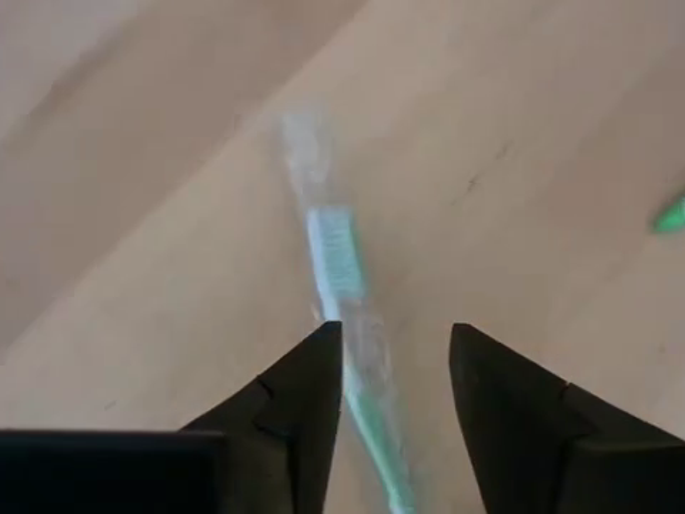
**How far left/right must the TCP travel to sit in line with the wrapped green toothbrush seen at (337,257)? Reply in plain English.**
Centering the tool tip on the wrapped green toothbrush seen at (337,257) calls for a sideways translation of 0.6 in to the left.

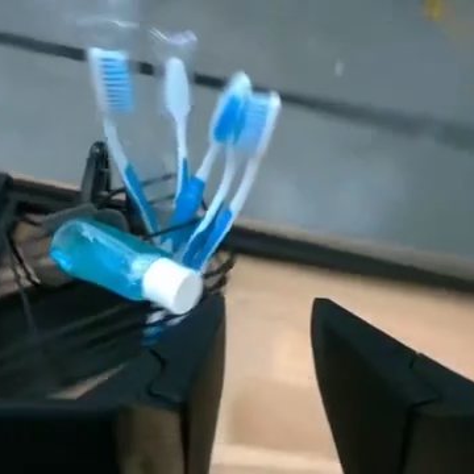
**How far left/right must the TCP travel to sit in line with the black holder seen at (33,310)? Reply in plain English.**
Centering the tool tip on the black holder seen at (33,310) calls for a sideways translation of 5.8 in to the left.

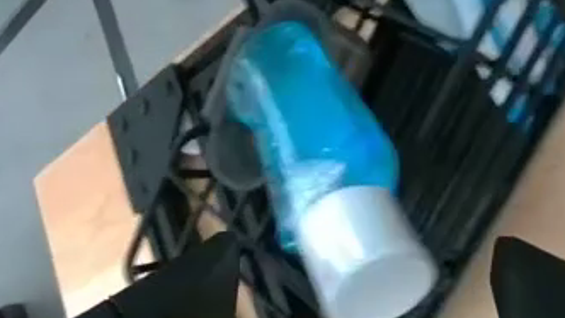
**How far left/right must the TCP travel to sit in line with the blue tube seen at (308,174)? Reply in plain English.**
Centering the tool tip on the blue tube seen at (308,174) calls for a sideways translation of 0.4 in to the left.

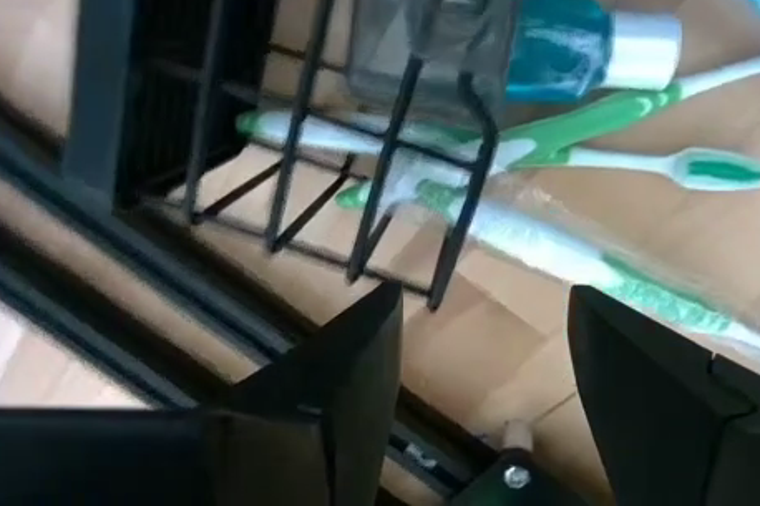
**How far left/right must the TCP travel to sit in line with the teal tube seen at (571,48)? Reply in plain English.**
Centering the tool tip on the teal tube seen at (571,48) calls for a sideways translation of 1.2 in to the right.

